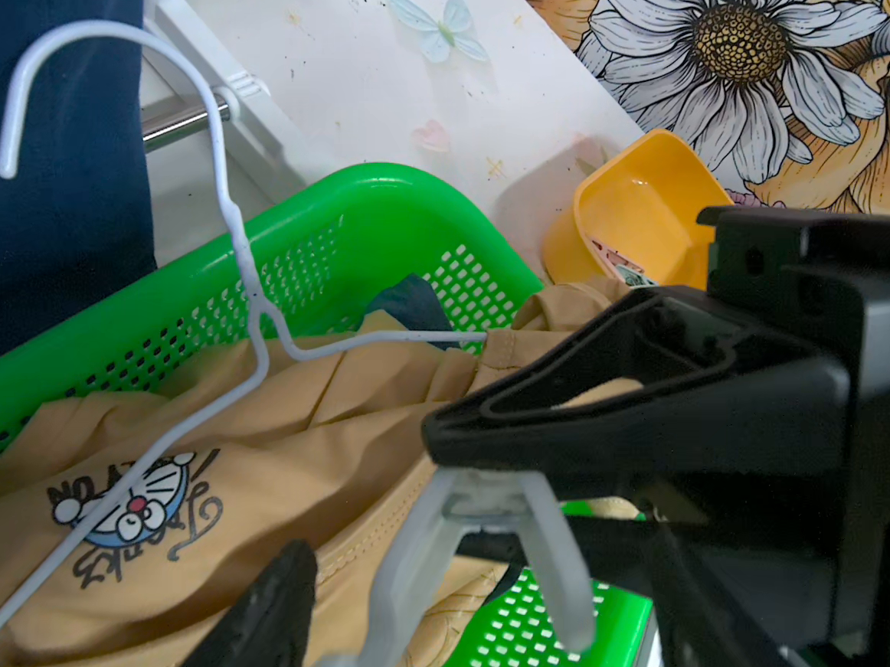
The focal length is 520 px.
which way from the basket at x=380, y=224 are the jaws in the image, right or left?
right
Image-space vertical direction of the white clothespin at x=472, y=498 relative to the basket at x=380, y=224: up or down?
down
If a person carried the white clothespin at x=472, y=498 to the basket at x=380, y=224, would they be moving it farther from the camera or closer to the camera?
farther
